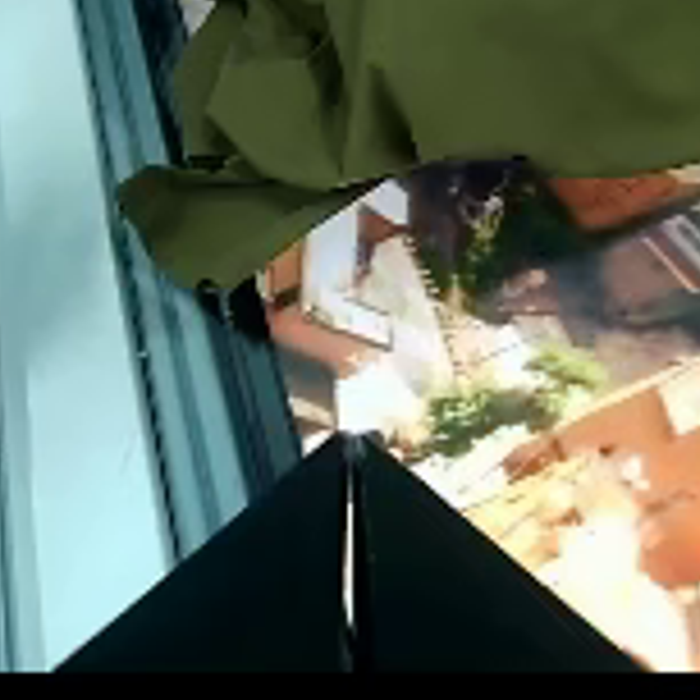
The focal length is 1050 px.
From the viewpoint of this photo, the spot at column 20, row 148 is twenty-eight inches away.
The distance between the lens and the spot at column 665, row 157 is twenty inches.
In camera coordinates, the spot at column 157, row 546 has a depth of nineteen inches.
